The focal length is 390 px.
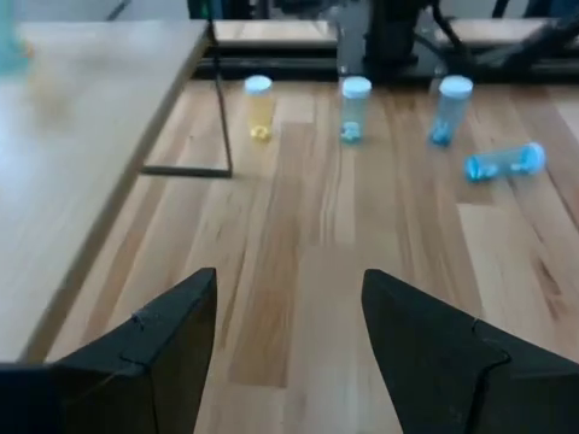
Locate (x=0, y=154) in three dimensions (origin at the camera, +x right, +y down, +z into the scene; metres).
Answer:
(-0.138, -0.030, 0.176)

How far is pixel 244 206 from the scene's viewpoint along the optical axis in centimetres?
35.1

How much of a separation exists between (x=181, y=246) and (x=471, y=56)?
1.308ft

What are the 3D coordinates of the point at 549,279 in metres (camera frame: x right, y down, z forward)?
(0.190, 0.046, 0.298)

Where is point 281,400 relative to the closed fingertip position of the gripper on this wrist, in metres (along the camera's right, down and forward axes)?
(-0.007, 0.094, 0.130)

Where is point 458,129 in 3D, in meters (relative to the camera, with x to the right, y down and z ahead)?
(0.177, -0.092, 0.423)

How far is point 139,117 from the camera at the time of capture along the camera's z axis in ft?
0.636

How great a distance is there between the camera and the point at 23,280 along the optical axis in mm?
129

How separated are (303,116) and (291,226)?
16.5 cm

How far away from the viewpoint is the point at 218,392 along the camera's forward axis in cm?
24.3

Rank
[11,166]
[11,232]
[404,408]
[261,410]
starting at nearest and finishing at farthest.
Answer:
1. [404,408]
2. [11,232]
3. [11,166]
4. [261,410]

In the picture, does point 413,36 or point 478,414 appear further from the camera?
point 413,36

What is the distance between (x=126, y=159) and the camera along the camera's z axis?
172 millimetres

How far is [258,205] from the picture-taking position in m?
0.352

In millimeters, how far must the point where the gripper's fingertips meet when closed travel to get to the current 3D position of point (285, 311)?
177

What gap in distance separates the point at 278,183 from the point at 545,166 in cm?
25.1

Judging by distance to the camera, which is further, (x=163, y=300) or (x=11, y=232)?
(x=11, y=232)

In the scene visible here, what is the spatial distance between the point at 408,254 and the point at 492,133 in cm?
19.4

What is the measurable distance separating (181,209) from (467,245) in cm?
24.3

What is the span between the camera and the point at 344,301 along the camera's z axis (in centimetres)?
28.6

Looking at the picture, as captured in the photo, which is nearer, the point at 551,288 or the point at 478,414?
the point at 478,414

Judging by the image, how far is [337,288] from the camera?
0.294 metres

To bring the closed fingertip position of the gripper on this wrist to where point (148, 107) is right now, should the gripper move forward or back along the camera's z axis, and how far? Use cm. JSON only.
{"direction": "forward", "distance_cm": 9.0}

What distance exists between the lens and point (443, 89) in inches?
14.60

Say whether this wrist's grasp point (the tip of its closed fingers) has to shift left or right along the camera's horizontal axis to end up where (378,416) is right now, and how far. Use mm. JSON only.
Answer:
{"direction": "right", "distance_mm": 50}

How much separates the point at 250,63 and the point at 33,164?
37.5 centimetres

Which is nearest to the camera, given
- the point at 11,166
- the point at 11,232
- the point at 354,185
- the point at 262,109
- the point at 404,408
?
the point at 404,408
